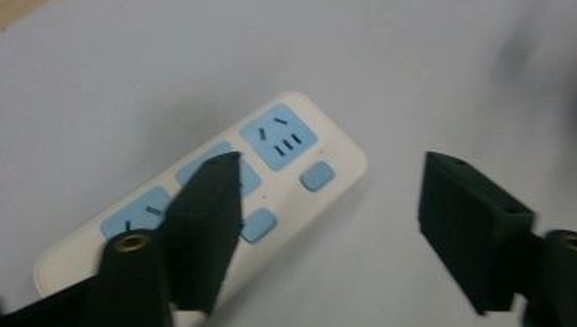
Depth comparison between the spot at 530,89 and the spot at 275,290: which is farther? the spot at 530,89
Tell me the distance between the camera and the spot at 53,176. 8.2 inches
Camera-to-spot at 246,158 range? 7.4 inches
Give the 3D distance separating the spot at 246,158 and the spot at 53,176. 4.7 inches
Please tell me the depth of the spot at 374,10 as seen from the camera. 11.4 inches
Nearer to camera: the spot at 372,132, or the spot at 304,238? the spot at 304,238
